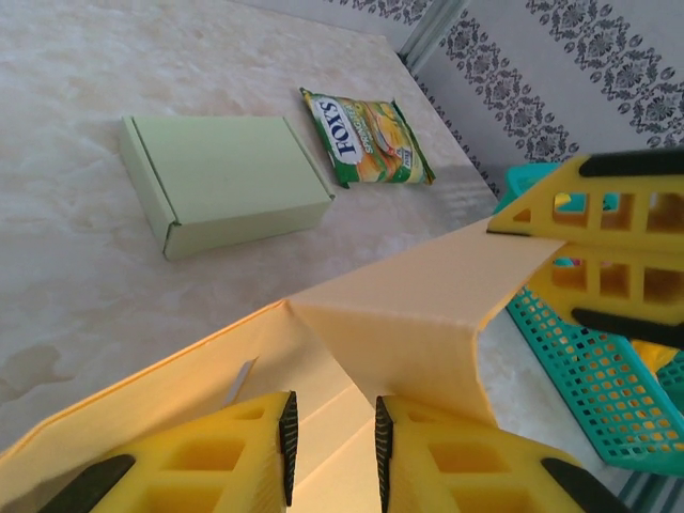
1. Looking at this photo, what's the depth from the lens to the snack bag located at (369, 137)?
From the lens, the snack bag located at (369, 137) is about 48.8 centimeters away.
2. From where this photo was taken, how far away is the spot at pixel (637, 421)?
The image puts the spot at pixel (637, 421) at a depth of 39.4 centimeters.
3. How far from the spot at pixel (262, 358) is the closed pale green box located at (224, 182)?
The closed pale green box located at (224, 182) and the spot at pixel (262, 358) are 25.6 centimeters apart.
